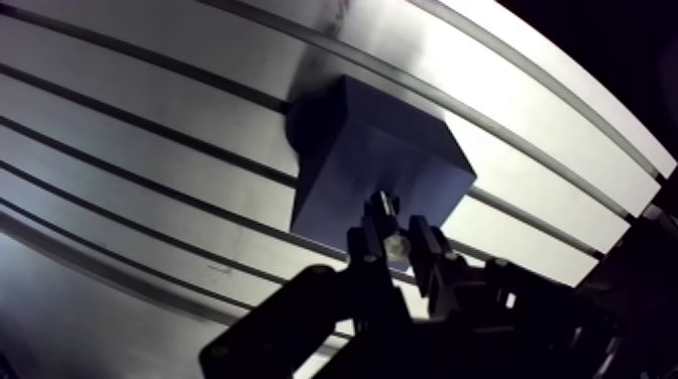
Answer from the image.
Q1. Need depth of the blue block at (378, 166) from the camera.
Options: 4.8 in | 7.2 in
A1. 7.2 in

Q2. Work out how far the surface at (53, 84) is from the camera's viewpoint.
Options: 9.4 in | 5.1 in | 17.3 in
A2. 9.4 in

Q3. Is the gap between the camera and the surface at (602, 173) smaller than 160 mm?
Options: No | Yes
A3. No

